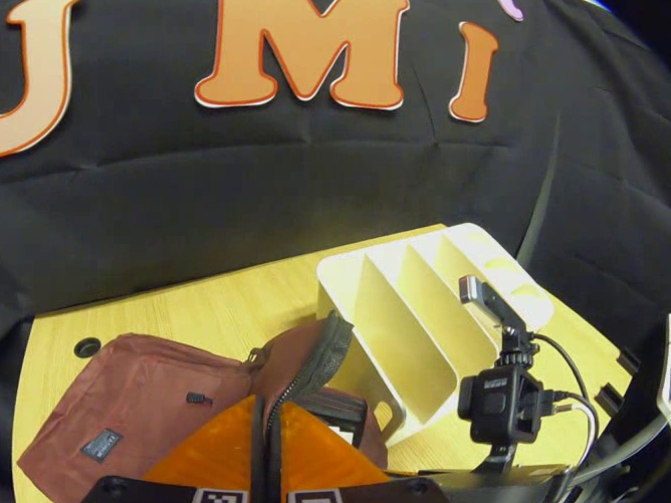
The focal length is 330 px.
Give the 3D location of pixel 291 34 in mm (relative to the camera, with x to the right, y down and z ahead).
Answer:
(-35, -353, 358)

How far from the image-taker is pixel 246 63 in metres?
0.361

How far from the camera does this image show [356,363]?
35.2cm

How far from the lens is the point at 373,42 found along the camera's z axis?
42.2 cm

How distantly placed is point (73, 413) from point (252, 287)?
41.9 cm

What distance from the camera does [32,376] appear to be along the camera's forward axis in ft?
1.020

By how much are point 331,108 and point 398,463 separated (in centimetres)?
59.4

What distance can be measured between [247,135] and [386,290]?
32.5 cm

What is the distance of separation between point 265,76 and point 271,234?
33.8 centimetres

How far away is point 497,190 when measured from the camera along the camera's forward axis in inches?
37.15

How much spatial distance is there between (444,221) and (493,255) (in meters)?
0.408

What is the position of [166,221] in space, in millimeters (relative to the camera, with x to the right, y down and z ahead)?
(-271, -61, 467)

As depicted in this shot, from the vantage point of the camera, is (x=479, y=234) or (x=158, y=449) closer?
(x=158, y=449)

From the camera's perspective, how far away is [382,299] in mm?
448

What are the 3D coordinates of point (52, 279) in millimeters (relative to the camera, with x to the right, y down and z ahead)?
(-487, 47, 397)

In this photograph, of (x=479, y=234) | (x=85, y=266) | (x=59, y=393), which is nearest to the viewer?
(x=59, y=393)

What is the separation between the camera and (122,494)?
0.147ft

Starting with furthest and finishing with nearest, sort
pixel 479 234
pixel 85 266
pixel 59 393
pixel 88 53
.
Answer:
pixel 479 234 → pixel 85 266 → pixel 59 393 → pixel 88 53

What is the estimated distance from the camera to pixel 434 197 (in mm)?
813

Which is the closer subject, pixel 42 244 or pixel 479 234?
pixel 42 244

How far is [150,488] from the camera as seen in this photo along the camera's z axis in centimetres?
5.1

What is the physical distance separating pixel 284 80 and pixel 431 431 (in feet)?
1.963

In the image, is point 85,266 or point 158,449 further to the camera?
point 85,266
